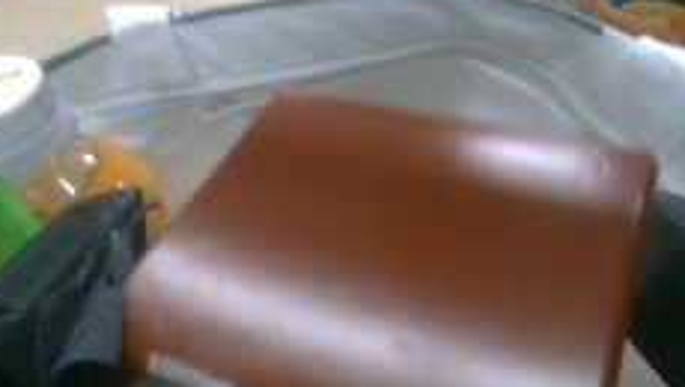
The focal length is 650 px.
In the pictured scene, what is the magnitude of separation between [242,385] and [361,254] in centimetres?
1.7

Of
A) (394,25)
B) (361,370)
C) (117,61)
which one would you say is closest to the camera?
(361,370)

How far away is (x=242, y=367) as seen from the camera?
2.42 inches

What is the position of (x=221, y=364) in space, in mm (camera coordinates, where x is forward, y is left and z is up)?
(61, 11, -16)

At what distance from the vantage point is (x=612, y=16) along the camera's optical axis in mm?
303

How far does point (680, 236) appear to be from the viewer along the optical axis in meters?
0.083

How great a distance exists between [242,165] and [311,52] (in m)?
0.141

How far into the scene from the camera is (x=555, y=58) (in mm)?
181

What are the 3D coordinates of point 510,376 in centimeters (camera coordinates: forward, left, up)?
(6.8, -1.7, -1.9)

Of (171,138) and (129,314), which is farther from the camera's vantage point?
(171,138)

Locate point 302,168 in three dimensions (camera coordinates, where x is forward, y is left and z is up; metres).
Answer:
(0.076, 0.005, 0.003)

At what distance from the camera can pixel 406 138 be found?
76mm

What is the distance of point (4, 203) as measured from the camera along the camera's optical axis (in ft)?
0.473

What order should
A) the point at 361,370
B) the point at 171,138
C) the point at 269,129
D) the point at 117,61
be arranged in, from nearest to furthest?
the point at 361,370
the point at 269,129
the point at 117,61
the point at 171,138

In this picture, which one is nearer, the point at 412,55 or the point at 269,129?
the point at 269,129

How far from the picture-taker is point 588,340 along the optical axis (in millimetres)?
59

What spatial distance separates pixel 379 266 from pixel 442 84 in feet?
0.518

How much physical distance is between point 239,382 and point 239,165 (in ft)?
0.091

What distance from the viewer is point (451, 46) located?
199 mm

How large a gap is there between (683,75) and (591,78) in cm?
2.7

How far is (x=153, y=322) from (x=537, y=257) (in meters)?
0.039

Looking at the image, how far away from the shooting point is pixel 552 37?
0.578ft

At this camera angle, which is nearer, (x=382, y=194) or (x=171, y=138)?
(x=382, y=194)
